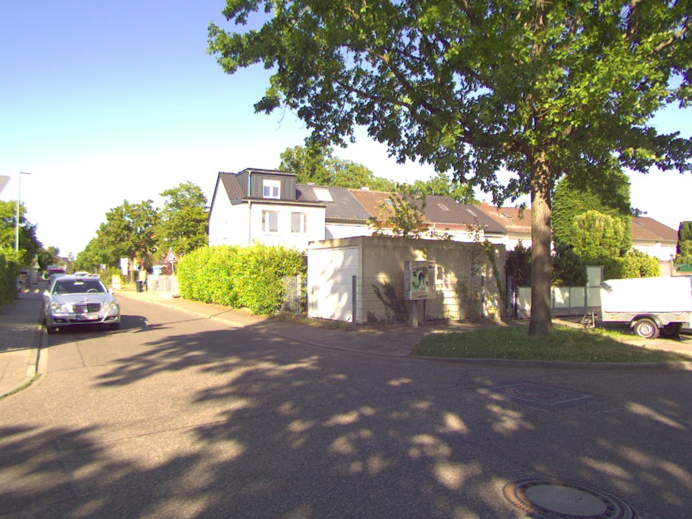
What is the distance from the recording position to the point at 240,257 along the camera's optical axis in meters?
19.1

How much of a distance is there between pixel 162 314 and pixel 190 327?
4.36 m

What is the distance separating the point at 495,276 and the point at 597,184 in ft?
16.2

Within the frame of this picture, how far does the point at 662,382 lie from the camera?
745 centimetres

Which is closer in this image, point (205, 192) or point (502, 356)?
point (502, 356)

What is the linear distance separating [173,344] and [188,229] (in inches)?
1901

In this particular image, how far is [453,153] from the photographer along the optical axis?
11.8 metres

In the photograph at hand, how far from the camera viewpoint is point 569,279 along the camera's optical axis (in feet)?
60.8

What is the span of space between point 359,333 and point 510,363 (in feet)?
12.6

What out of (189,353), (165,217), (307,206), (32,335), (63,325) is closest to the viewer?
(189,353)

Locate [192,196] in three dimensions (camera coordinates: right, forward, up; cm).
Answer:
(-1799, 5719, 707)

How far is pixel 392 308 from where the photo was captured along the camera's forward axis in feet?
47.4

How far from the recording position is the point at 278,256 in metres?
17.0

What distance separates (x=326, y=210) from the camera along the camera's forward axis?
3558 cm

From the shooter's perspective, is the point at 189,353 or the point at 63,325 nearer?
the point at 189,353

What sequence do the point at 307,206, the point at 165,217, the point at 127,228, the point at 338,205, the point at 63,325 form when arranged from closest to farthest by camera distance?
the point at 63,325
the point at 307,206
the point at 338,205
the point at 165,217
the point at 127,228

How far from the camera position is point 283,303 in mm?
17782

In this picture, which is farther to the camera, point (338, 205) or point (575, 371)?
point (338, 205)

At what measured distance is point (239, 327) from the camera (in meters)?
13.3

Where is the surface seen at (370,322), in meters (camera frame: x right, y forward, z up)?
(0.63, 13.48, -1.64)

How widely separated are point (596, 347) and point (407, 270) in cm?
507

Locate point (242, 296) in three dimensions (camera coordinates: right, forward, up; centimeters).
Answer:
(-416, 1979, -144)

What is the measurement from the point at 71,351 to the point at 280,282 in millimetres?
8631
